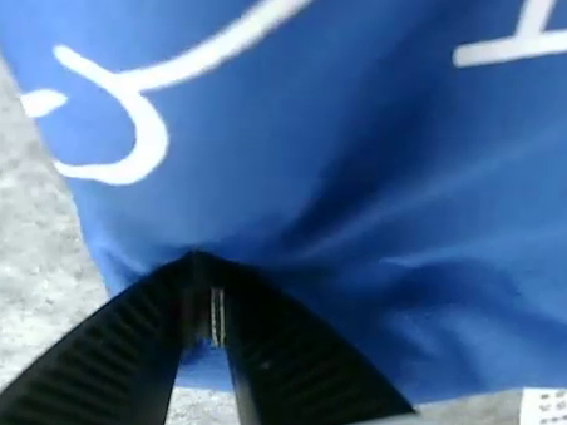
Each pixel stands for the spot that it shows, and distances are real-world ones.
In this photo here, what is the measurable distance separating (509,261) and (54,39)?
0.351 feet

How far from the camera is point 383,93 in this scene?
9.9 centimetres

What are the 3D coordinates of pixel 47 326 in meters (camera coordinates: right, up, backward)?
(-0.058, -0.028, -0.138)

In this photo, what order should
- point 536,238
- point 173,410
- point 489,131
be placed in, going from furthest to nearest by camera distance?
point 173,410
point 536,238
point 489,131

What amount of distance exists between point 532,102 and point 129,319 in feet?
0.266

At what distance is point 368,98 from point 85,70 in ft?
0.155

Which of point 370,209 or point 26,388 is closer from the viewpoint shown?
point 26,388

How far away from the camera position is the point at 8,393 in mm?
85

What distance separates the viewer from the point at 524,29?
0.094 metres

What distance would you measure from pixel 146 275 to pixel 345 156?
1.96 inches

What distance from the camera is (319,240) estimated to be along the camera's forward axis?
122 mm

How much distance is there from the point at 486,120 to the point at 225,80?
0.048 meters

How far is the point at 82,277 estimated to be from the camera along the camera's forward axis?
12.6 centimetres

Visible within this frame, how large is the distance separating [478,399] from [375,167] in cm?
12.2

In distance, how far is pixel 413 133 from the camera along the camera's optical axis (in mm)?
106

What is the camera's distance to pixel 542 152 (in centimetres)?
11.3

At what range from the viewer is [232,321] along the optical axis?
4.24 inches

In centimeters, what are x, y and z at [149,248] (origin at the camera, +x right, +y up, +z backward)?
(-2.7, -0.8, -11.6)

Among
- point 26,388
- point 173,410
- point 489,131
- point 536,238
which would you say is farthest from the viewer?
point 173,410

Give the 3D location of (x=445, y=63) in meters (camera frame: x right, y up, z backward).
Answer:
(0.027, 0.025, -0.097)

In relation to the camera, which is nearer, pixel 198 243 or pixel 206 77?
pixel 206 77

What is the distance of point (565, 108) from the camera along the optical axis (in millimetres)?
106

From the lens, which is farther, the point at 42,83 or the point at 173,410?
the point at 173,410
